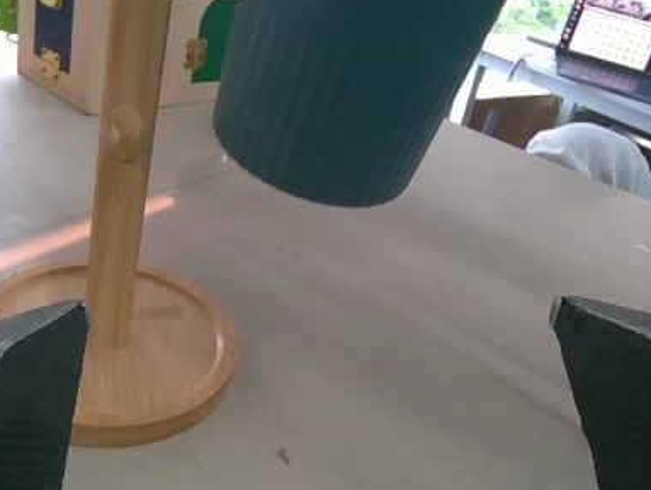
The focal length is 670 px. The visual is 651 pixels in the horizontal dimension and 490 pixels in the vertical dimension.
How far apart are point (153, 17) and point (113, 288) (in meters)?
0.112

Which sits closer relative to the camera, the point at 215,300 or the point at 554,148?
the point at 215,300

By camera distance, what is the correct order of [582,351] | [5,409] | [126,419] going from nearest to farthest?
[5,409]
[582,351]
[126,419]

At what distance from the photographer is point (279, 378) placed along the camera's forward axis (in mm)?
318

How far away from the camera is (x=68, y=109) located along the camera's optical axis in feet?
1.807

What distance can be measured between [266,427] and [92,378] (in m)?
0.077

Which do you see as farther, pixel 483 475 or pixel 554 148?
pixel 554 148

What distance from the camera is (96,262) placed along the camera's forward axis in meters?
0.267

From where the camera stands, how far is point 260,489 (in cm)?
25.5

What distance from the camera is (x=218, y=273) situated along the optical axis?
38.7cm

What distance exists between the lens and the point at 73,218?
1.307 ft

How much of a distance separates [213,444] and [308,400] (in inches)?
2.19

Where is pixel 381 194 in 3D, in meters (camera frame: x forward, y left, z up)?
(0.242, -0.019, 0.017)

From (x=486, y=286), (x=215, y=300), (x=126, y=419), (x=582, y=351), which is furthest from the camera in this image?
(x=486, y=286)

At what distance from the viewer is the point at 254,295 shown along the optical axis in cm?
37.6

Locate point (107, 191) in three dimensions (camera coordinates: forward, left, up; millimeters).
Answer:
(249, 82, 20)

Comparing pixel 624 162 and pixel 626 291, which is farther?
pixel 624 162

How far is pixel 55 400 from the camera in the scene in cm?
8.1

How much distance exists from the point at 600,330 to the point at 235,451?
20.4cm

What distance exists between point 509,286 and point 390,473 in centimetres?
21.5

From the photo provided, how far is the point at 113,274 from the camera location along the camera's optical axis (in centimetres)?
27.1

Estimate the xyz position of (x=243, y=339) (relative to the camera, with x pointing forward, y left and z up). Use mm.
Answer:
(337, 42, -48)

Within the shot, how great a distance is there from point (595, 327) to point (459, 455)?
224 millimetres
